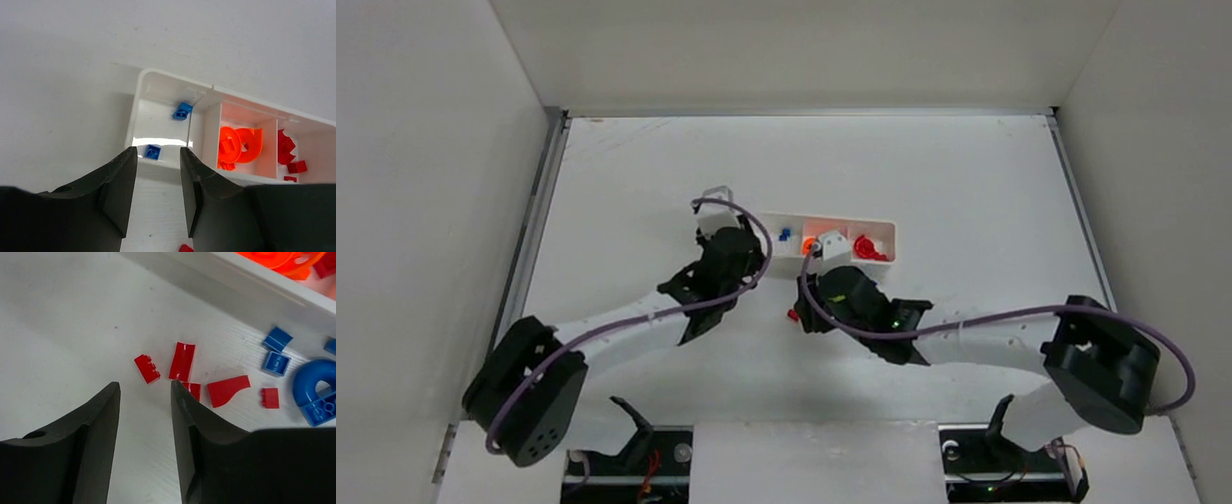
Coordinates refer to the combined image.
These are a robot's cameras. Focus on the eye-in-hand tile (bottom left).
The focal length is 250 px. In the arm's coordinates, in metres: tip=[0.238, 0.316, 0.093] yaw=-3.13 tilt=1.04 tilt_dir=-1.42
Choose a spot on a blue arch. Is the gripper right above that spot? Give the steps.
Blue arch: at (326, 390)
Going straight down, the gripper lands at: (167, 388)
Gap right in the image ~ 0.121 m
Gap up in the image ~ -0.003 m
Image right, in the arm's axes = (cos(yaw), sin(yaw)) = (cos(-3.13), sin(-3.13)) = (-1.000, -0.012)
Image up, in the arm's axes = (-sin(yaw), cos(yaw)) = (0.012, -1.000)
Move = gap right * image right + gap up * image up = 0.121 * (-1.000, -0.012) + (-0.003) * (0.012, -1.000) = (-0.121, 0.002) m
Target = tip + move = (0.238, 0.316) + (-0.121, 0.002) = (0.117, 0.318) m
Distance to move = sqrt((-0.121)**2 + 0.002**2) = 0.121 m
Lined up (within 0.02 m)? 0.121 >= 0.02, so no
